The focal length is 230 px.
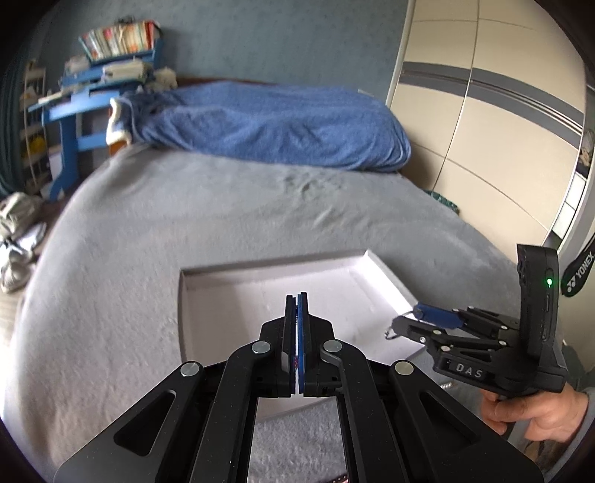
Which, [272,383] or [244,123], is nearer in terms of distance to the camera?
[272,383]

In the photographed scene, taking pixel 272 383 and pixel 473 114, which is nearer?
pixel 272 383

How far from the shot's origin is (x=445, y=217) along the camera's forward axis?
2.410 ft

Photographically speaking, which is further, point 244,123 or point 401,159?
point 401,159

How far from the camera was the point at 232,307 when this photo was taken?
27.2 cm

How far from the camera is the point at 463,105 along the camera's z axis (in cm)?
103.0

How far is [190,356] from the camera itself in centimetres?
19.0

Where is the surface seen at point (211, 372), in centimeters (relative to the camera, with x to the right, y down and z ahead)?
(-3.2, 4.6, 7.0)

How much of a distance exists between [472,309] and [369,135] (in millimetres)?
934

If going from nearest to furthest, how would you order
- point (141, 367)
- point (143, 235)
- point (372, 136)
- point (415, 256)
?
point (141, 367) < point (143, 235) < point (415, 256) < point (372, 136)

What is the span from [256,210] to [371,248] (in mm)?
258

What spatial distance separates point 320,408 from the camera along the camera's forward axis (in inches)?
7.36

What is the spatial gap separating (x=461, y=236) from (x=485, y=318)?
57.1 centimetres

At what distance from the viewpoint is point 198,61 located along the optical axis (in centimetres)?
107.9

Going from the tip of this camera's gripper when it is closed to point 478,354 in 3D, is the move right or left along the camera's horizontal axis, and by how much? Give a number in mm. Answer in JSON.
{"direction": "right", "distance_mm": 127}

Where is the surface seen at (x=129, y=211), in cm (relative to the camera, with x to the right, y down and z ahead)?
(-35.2, -7.1, 38.1)

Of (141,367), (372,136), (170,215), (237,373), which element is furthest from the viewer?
(372,136)

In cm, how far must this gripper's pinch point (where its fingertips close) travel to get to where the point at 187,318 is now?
17.1

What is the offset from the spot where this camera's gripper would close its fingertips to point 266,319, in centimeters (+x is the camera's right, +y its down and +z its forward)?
(-3.8, 5.5, 13.7)

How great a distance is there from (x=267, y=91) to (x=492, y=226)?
1480 mm

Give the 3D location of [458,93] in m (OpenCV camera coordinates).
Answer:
(1.128, -1.071, 1.041)

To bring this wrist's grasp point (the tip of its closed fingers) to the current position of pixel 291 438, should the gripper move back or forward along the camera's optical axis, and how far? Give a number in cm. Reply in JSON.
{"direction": "forward", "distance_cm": 2.5}

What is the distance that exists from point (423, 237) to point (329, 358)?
1.900 ft

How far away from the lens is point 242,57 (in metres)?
1.168

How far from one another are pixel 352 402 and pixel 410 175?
1.903 m

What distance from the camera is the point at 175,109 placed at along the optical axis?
0.726m

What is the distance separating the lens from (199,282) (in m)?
0.276
